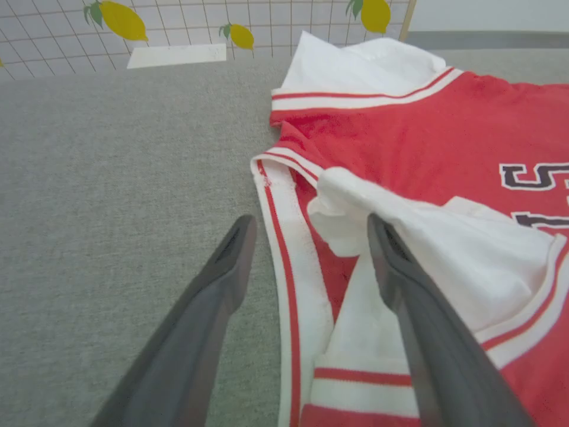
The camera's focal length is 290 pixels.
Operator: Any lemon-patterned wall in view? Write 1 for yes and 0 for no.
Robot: 1
